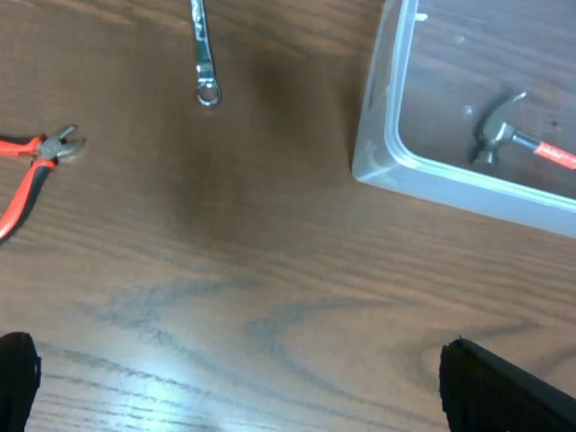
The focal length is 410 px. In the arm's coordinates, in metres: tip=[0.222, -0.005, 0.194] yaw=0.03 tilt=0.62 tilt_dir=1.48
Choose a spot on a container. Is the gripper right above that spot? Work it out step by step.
Container: at (482, 41)
Spot straight below the gripper: (215, 304)
Offset right in the picture ≈ 0.218 m
Offset up in the picture ≈ 0.214 m
Picture right, in the arm's axes = (cos(yaw), sin(yaw)) = (cos(0.03), sin(0.03)) = (1.000, 0.030)
Picture up, in the arm's axes = (-sin(yaw), cos(yaw)) = (-0.030, 1.000)
Move = offset right × picture right + offset up × picture up = 0.218 × (1.000, 0.030) + 0.214 × (-0.030, 1.000) = (0.212, 0.221) m
New position = tip + move = (0.222, -0.005) + (0.212, 0.221) = (0.434, 0.216) m
Distance to move = √(0.212² + 0.221²) = 0.306 m
Lined up (within 0.02 m)? 0.306 ≥ 0.02, so no
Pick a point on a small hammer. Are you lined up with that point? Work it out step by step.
Small hammer: at (496, 134)
Spot straight below the gripper: (215, 304)
Offset right in the picture ≈ 0.218 m
Offset up in the picture ≈ 0.133 m
Picture right, in the arm's axes = (cos(yaw), sin(yaw)) = (cos(0.03), sin(0.03)) = (1.000, 0.030)
Picture up, in the arm's axes = (-sin(yaw), cos(yaw)) = (-0.030, 1.000)
Move = offset right × picture right + offset up × picture up = 0.218 × (1.000, 0.030) + 0.133 × (-0.030, 1.000) = (0.214, 0.140) m
New position = tip + move = (0.222, -0.005) + (0.214, 0.140) = (0.436, 0.135) m
Distance to move = √(0.214² + 0.140²) = 0.256 m
Lined up (within 0.02 m)? 0.256 ≥ 0.02, so no
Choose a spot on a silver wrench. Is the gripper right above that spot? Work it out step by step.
Silver wrench: at (205, 66)
Spot straight below the gripper: (215, 304)
Offset right in the picture ≈ -0.011 m
Offset up in the picture ≈ 0.177 m
Picture right, in the arm's axes = (cos(yaw), sin(yaw)) = (cos(0.03), sin(0.03)) = (1.000, 0.030)
Picture up, in the arm's axes = (-sin(yaw), cos(yaw)) = (-0.030, 1.000)
Move = offset right × picture right + offset up × picture up = -0.011 × (1.000, 0.030) + 0.177 × (-0.030, 1.000) = (-0.016, 0.177) m
New position = tip + move = (0.222, -0.005) + (-0.016, 0.177) = (0.206, 0.172) m
Distance to move = √((-0.016)² + 0.177²) = 0.178 m
Lined up (within 0.02 m)? 0.178 ≥ 0.02, so no
